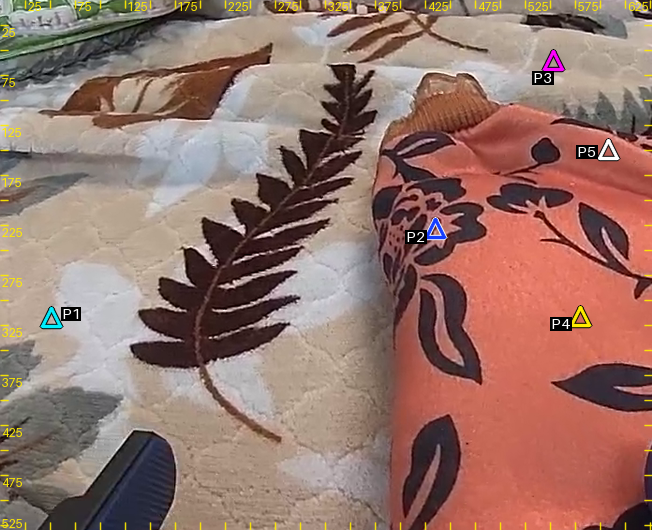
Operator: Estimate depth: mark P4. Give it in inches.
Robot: about 5 inches
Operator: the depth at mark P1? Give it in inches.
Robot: about 9 inches
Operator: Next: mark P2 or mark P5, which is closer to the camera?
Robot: mark P2
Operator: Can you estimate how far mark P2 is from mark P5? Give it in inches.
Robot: about 3 inches
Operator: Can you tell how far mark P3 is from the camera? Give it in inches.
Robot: about 13 inches
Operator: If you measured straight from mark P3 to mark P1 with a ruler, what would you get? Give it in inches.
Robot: about 13 inches
